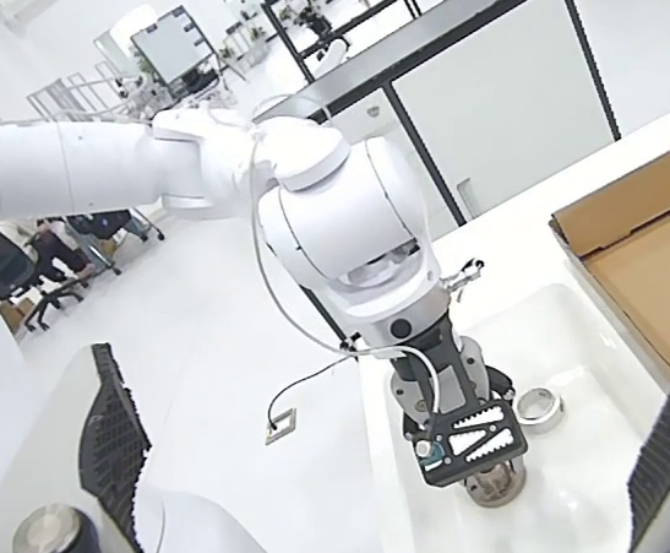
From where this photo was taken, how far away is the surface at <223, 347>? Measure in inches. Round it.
Approximately 124 inches
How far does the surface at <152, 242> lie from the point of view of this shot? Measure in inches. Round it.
Approximately 234 inches
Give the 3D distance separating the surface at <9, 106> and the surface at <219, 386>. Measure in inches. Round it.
Approximately 216 inches
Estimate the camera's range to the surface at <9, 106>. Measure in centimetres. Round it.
Approximately 685 centimetres
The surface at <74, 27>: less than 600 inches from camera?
Yes
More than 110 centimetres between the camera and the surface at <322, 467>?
Yes
